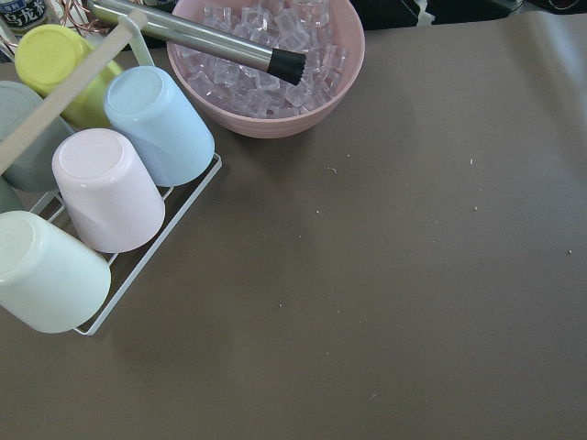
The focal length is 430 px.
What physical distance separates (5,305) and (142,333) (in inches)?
5.83

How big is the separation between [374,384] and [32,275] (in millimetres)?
313

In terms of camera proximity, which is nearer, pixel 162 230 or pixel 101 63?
pixel 101 63

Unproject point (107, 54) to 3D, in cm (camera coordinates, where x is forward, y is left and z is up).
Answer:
(32.1, 14.0, 12.7)

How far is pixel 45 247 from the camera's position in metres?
0.283

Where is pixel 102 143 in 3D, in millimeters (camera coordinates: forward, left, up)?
(311, 140, 58)

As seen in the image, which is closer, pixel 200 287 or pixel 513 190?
pixel 200 287

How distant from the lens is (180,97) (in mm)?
336

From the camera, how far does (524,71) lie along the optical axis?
0.554 meters

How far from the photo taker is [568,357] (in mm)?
438

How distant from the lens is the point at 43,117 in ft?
0.985

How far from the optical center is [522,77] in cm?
55.1

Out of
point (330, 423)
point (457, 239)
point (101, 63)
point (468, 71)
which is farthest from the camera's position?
point (468, 71)

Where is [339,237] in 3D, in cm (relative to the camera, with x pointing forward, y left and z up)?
(46.6, -5.0, -1.7)

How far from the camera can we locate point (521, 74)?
553 millimetres

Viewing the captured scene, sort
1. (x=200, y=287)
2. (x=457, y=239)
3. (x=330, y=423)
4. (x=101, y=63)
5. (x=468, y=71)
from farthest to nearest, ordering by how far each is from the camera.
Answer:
(x=468, y=71) > (x=457, y=239) > (x=200, y=287) > (x=330, y=423) > (x=101, y=63)

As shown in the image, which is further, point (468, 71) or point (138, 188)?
point (468, 71)

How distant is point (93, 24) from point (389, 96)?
0.404 m

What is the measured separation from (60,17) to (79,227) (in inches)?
14.55

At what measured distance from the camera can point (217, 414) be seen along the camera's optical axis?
40.2cm

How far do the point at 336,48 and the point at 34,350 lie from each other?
0.435 m

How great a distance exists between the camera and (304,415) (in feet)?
1.333

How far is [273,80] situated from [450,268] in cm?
27.9
